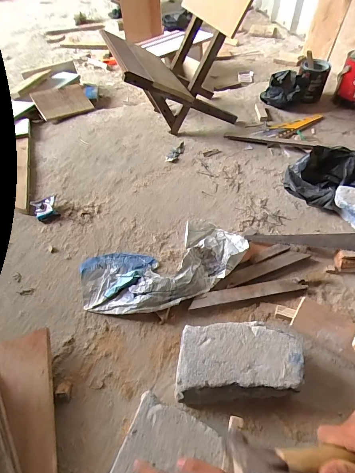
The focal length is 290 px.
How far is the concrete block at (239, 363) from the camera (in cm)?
51.8
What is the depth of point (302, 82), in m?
1.063
